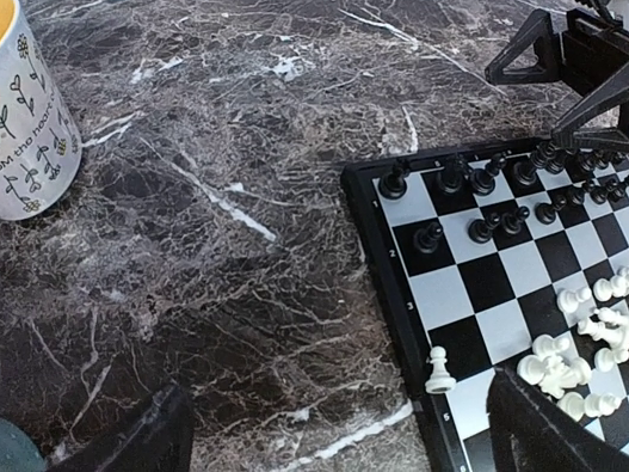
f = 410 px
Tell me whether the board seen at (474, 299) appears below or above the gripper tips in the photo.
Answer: The board seen at (474, 299) appears above the gripper tips in the photo.
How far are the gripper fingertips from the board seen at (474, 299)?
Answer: Distance is 0.153 m.
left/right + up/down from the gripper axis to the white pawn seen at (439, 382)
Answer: You'd move 0.050 m right and 0.076 m down.
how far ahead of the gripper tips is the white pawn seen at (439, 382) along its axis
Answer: Roughly 0.066 m ahead of the tips.
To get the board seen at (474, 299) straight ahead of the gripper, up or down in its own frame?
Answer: Move down.
